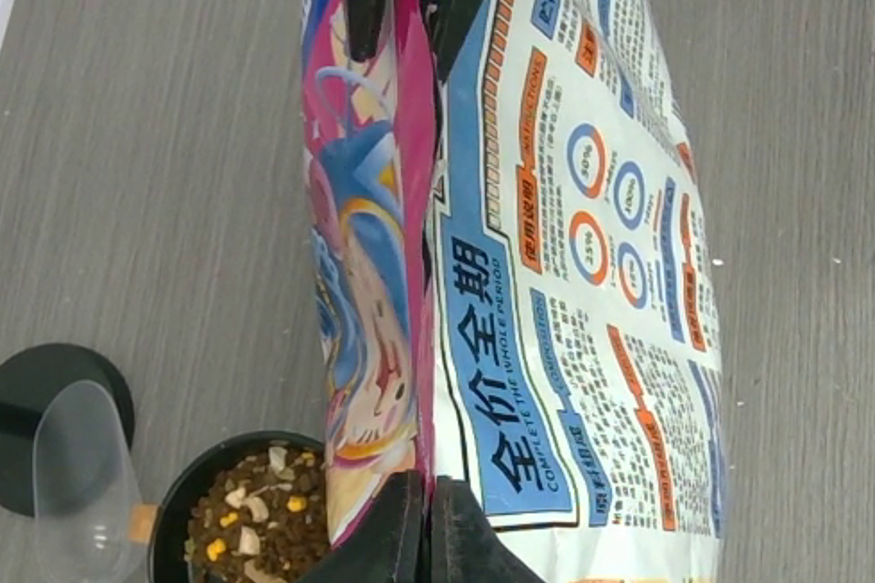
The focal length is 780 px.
Is the black bowl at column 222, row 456 leftwards compared to the claw?
Options: No | Yes
-> Yes
Along the approach direction, how far is the black bowl past the fingertips?
Options: 0.605 metres | 0.311 metres | 0.160 metres
-> 0.160 metres
Estimate how far the round-based stand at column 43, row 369 sits to the left or right of the gripper tips.
Options: 0.242 metres left | 0.242 metres right
-> 0.242 metres left
Tell me how much farther the gripper must advance to line up with the round-based stand.
Options: 0.243 metres | 0.396 metres | 0.149 metres | 0.091 metres
-> 0.243 metres
